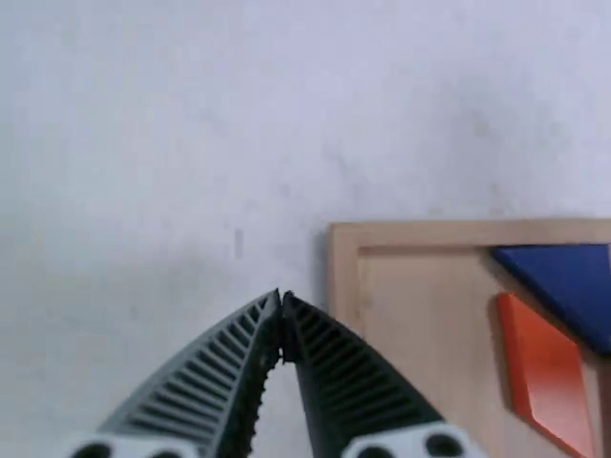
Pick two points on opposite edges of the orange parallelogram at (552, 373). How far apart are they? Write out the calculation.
Real span ≈ 2.7 cm
Opposite edges: (510, 380), (580, 370)
Span in the image = √((580 - 510)² + (380 - 370)²) = 71 px
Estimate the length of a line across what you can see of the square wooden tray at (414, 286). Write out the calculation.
Real span ≈ 7.9 cm
Opposite edges: (469, 221), (469, 433)
Span in the image = 433 - 221 = 212 px
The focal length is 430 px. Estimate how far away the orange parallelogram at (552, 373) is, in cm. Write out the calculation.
Distance = focal length × real span / span in the image = 430 × 2.7 / 71 = 16.4 cm
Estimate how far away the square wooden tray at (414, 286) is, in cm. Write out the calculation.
Distance = focal length × real span / span in the image = 430 × 7.9 / 212 = 16.0 cm
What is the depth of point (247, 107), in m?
0.165
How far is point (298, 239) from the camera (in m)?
0.162
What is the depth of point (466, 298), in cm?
16.6
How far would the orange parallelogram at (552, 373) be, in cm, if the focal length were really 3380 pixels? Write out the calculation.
Distance = focal length × real span / span in the image = 3380 × 2.7 / 71 = 128.5 cm
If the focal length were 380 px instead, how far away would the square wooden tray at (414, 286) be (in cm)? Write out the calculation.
Distance = focal length × real span / span in the image = 380 × 7.9 / 212 = 14.2 cm
